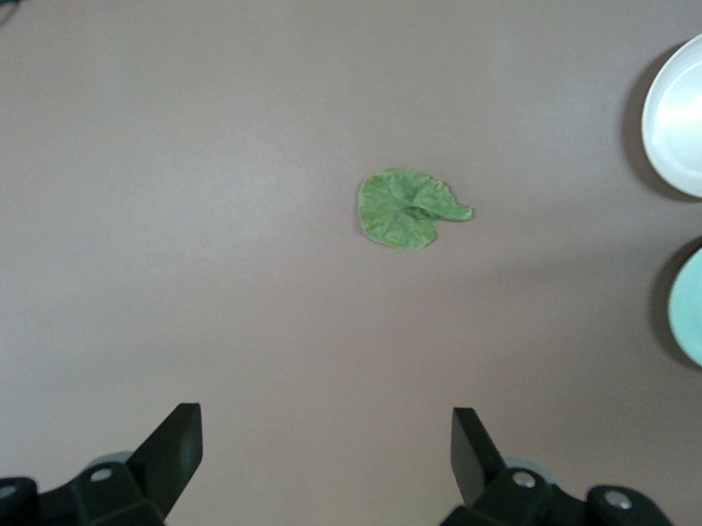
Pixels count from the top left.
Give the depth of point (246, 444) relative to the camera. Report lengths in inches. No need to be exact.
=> 25 inches
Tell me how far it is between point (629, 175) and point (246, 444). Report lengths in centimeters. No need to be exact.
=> 65 centimeters
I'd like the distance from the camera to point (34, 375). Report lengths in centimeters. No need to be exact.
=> 66 centimeters
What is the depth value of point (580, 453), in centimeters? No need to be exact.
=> 60 centimeters
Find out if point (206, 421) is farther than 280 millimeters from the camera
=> Yes
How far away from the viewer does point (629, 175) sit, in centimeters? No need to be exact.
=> 54 centimeters
